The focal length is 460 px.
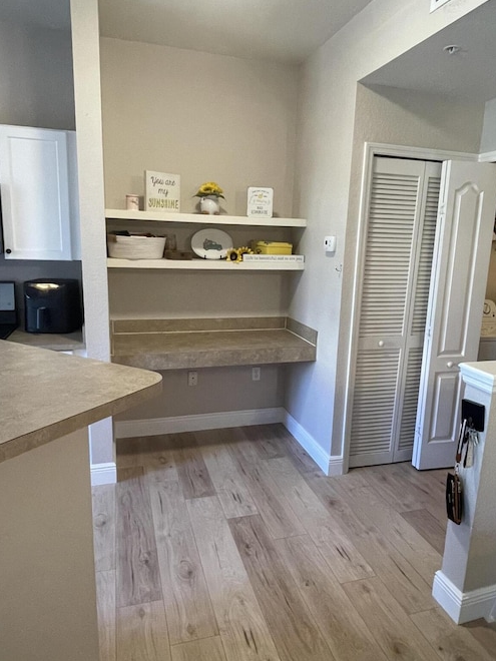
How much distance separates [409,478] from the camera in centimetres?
294

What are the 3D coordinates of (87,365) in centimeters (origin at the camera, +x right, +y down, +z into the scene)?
(-45, 10, 130)

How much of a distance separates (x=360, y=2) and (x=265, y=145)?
1134 mm

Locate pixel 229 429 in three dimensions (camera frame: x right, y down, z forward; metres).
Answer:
(-0.14, 0.79, 3.64)

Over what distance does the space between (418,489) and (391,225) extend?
1.65 metres

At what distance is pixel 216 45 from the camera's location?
295 centimetres

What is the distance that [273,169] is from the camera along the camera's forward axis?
3.38 meters

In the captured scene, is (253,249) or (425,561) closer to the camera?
(425,561)

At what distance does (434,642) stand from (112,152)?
3152mm

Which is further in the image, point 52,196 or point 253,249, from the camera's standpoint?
point 253,249

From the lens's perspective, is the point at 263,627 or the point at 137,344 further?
the point at 137,344

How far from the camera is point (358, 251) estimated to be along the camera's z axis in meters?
2.71

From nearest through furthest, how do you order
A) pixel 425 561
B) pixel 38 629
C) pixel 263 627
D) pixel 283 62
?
1. pixel 38 629
2. pixel 263 627
3. pixel 425 561
4. pixel 283 62

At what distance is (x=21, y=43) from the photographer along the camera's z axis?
283 centimetres

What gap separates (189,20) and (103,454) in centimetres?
256

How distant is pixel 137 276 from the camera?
3.22 meters

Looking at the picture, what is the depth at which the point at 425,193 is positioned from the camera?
2.79 m

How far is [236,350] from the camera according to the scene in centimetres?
301

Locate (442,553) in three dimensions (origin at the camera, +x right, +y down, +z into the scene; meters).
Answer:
(0.98, 1.12, 2.24)

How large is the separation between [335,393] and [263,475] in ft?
2.34

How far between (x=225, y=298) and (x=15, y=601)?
2.55 metres

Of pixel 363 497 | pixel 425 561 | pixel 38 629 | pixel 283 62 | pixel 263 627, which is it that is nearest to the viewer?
pixel 38 629

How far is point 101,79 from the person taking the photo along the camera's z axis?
2981mm
